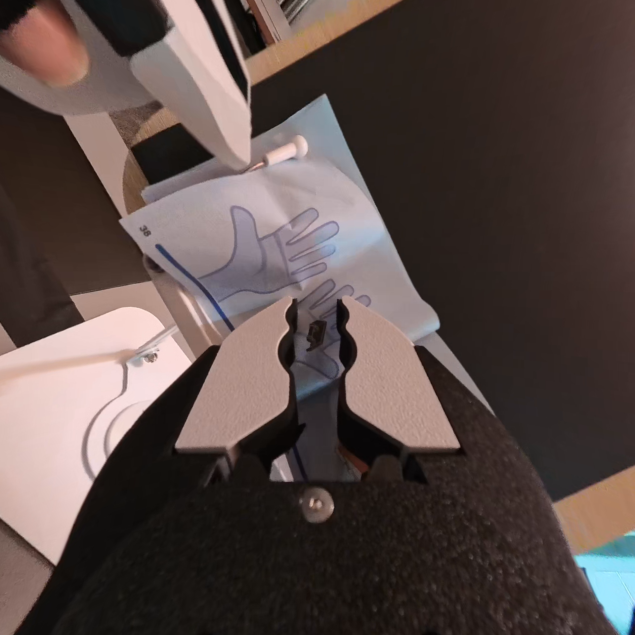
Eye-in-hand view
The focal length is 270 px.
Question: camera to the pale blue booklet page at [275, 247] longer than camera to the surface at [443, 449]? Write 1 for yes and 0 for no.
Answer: 1

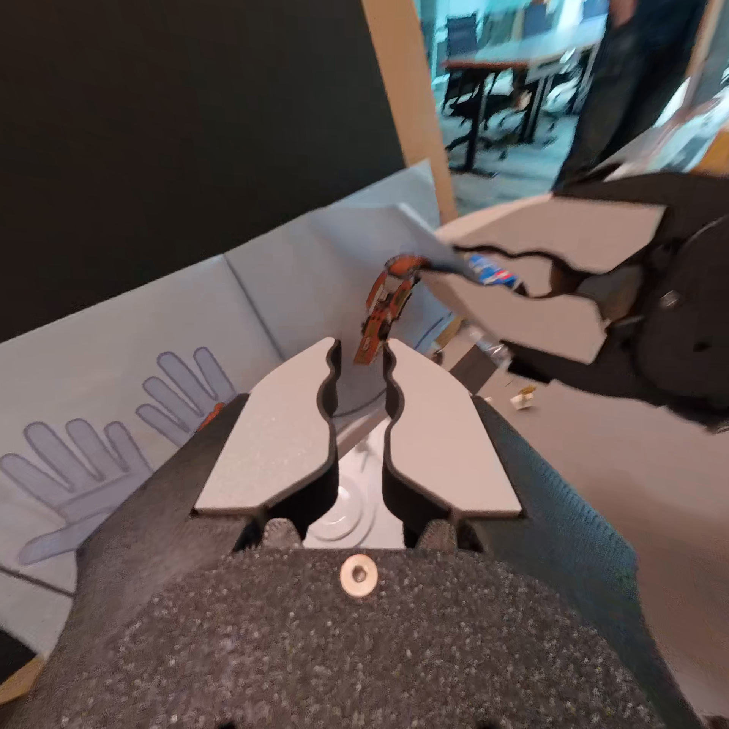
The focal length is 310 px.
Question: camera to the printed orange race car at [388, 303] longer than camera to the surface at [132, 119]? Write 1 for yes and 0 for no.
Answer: 1

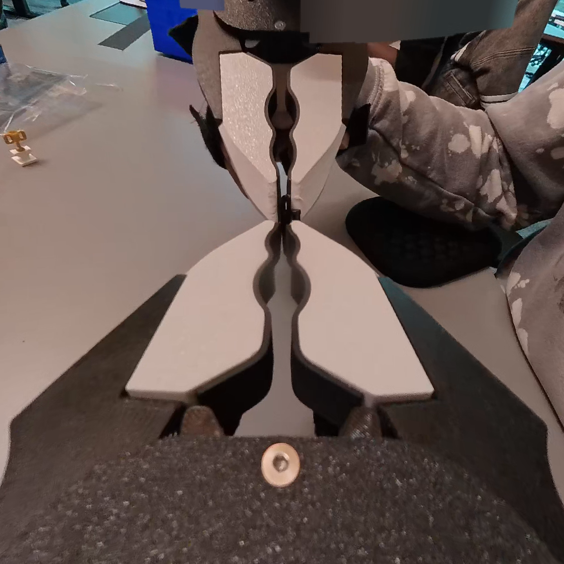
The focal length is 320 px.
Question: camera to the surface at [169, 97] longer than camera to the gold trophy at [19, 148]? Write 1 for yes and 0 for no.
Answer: 1

